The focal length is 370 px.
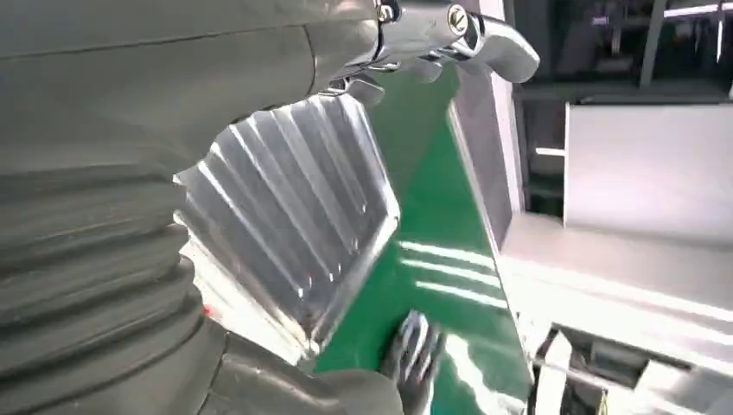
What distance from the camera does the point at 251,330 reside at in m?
0.356

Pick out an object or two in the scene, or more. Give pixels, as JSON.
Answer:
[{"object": "tray", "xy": [295, 225]}]
